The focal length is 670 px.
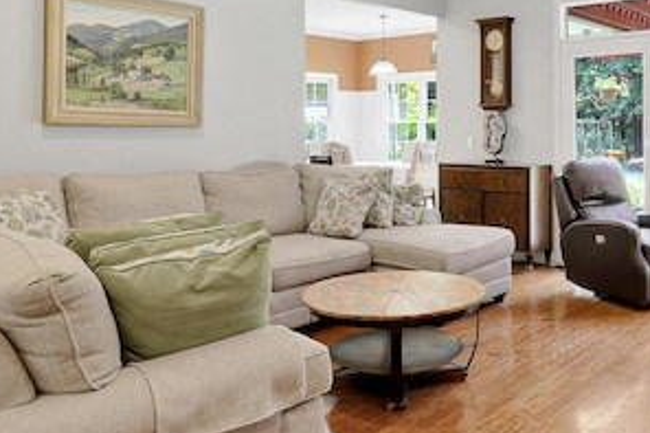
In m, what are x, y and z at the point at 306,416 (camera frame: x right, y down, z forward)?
(-0.04, 0.64, 2.36)

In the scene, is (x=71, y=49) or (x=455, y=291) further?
(x=71, y=49)

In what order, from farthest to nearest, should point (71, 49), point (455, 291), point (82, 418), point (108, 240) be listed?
point (71, 49)
point (455, 291)
point (108, 240)
point (82, 418)

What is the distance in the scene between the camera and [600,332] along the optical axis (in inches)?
153

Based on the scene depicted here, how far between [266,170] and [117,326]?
9.79 feet

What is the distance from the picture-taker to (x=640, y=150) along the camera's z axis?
16.9ft

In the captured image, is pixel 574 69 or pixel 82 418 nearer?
pixel 82 418

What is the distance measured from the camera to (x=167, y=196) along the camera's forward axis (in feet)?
14.3

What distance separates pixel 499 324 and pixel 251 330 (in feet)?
7.68

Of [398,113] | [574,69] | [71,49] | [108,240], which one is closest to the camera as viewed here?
[108,240]

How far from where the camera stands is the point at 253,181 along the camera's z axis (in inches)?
188

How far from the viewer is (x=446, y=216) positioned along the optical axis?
6212mm

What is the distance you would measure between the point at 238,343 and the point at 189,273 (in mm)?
272

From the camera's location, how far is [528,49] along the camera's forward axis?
18.8 feet

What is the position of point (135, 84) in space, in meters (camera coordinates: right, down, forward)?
(-1.15, -0.85, 4.46)

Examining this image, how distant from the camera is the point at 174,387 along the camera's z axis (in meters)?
2.00

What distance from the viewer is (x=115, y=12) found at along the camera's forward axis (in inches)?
169

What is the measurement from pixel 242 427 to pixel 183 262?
52cm

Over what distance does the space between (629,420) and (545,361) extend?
0.76 meters

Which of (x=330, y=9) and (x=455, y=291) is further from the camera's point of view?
(x=330, y=9)

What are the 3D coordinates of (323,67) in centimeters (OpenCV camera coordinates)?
(1, -226, 1006)

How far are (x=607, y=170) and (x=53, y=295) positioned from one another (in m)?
4.14

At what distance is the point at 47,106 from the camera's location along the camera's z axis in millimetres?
4132
